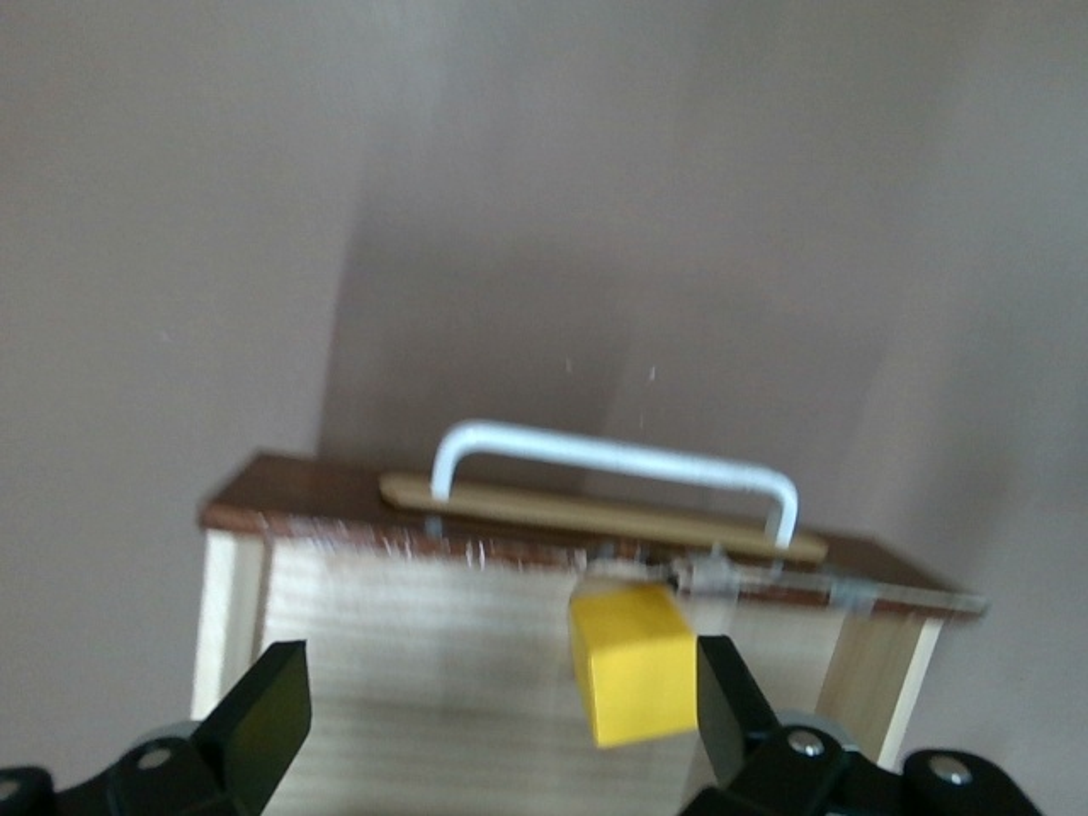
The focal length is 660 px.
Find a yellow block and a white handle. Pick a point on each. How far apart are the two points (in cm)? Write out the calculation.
Yellow block: at (633, 641), depth ~ 28.2 cm
White handle: at (478, 434), depth ~ 27.0 cm
Gap in the image plane ~ 11.1 cm
Depth gap = 28.2 - 27.0 = 1.2 cm
Total distance = sqrt(gap in the image plane**2 + depth gap**2) = sqrt(11.1**2 + 1.2**2) = 11.2 cm
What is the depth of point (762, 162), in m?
0.397
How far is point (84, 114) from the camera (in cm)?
33.9
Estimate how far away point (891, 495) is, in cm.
48.0
